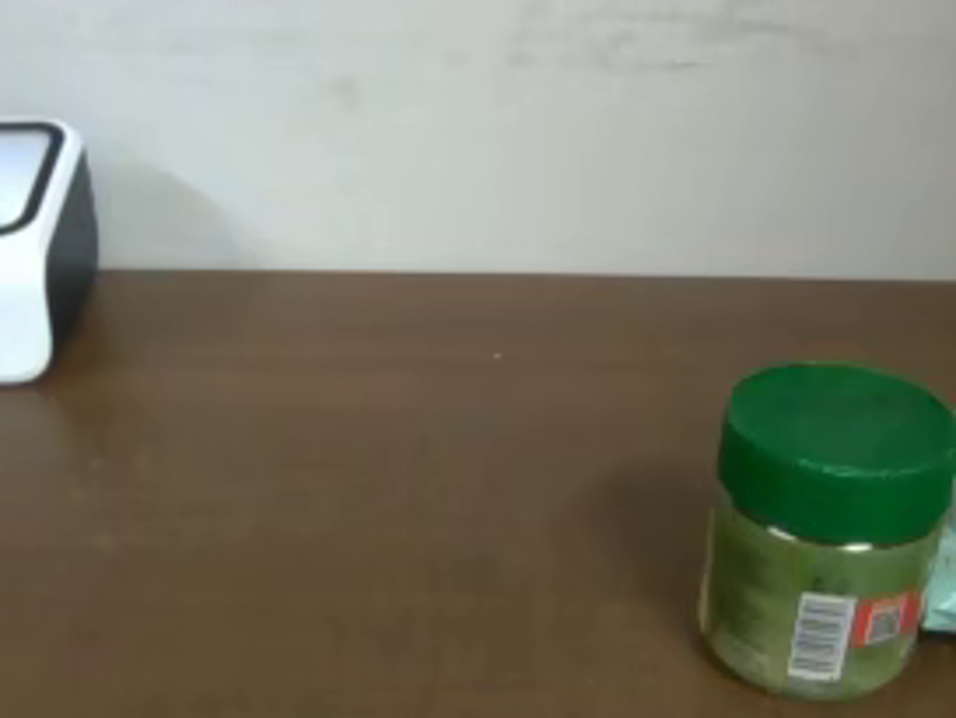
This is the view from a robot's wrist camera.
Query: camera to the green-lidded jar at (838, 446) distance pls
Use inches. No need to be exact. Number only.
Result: 12
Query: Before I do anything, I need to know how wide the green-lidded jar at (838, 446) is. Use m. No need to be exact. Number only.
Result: 0.06
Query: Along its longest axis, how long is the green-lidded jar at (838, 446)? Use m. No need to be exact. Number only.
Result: 0.10
